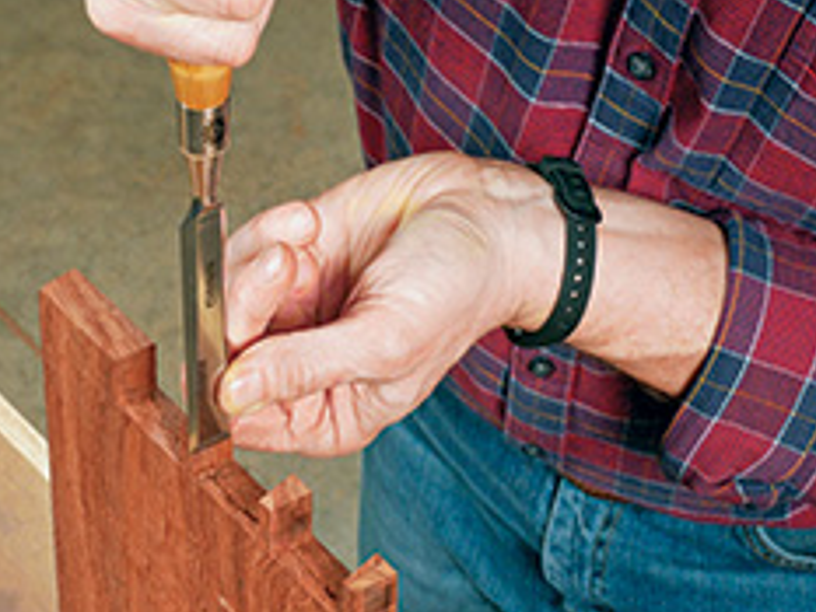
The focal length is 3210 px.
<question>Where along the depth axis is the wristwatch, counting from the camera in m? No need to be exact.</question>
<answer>1.3 m.</answer>
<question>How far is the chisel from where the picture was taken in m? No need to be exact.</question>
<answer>1.2 m.</answer>
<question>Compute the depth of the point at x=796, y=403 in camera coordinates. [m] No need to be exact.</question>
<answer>1.3 m.</answer>
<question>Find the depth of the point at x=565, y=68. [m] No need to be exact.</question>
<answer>1.3 m.</answer>
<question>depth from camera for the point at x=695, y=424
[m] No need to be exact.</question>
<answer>1.3 m.</answer>
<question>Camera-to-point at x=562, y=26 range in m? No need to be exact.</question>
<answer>1.3 m.</answer>
